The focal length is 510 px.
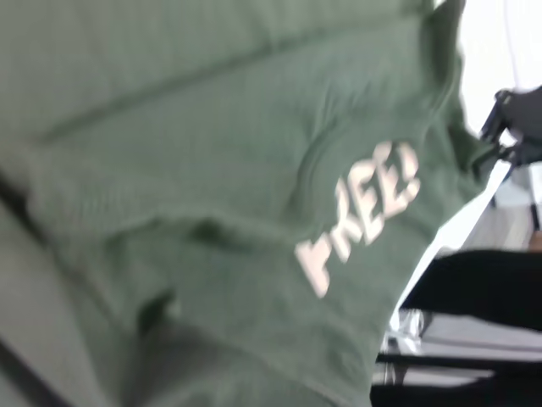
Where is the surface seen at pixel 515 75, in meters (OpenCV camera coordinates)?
(0.381, -0.201, 0.794)

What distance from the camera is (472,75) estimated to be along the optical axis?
63.2cm

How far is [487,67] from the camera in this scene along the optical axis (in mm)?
696

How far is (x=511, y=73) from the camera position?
797 mm

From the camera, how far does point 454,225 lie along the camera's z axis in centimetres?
51.5

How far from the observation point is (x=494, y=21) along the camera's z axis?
76.3 cm

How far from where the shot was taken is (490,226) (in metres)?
2.902

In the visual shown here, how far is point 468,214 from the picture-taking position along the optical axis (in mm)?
558

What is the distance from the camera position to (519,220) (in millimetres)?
3341

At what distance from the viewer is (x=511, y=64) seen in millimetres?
792
